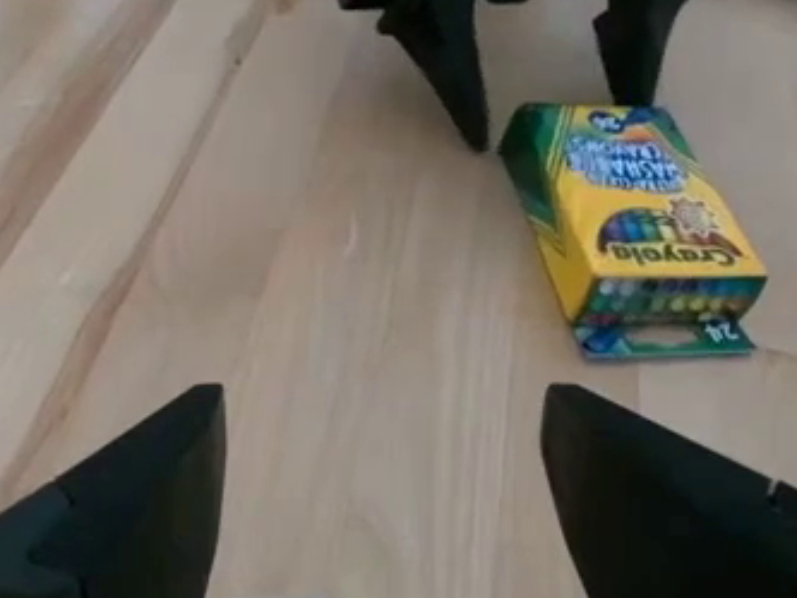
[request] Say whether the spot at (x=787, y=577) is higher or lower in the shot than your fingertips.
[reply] lower
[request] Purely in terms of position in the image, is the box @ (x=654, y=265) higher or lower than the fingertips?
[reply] higher
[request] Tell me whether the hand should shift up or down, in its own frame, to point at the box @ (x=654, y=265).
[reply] down
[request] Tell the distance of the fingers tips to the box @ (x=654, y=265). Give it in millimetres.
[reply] 202 mm
